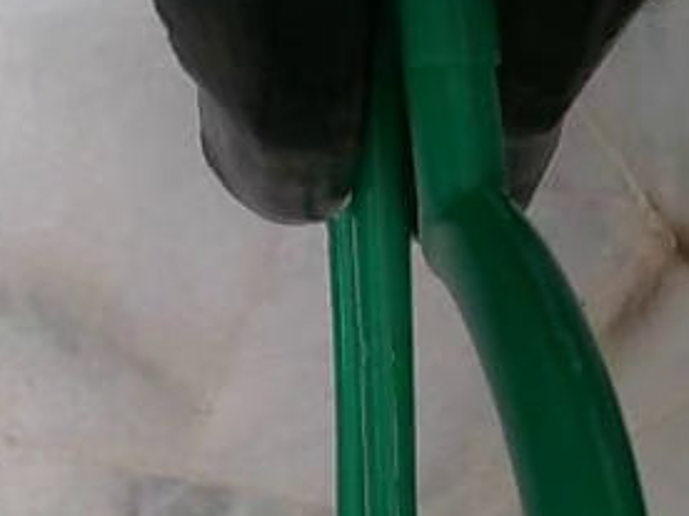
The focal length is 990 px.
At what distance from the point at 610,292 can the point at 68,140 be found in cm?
38.0

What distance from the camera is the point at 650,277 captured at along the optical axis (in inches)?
27.90

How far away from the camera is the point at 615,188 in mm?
696

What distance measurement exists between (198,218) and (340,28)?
0.59 meters

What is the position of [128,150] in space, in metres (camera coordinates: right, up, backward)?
(-0.140, 0.069, -0.633)

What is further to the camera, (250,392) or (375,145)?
(250,392)

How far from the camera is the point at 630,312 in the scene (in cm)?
70.5

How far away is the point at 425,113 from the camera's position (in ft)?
0.21

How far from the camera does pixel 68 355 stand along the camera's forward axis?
0.63 metres

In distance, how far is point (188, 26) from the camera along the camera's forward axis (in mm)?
68

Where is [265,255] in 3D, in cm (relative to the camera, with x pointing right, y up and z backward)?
(-5.3, 0.1, -65.6)

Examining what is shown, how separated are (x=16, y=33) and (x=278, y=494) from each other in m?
0.35

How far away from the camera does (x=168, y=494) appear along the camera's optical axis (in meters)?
0.65

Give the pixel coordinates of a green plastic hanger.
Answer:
[522,420]

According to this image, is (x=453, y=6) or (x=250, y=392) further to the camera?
(x=250, y=392)

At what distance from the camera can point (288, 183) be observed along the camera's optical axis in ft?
0.26

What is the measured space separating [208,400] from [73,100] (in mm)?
214
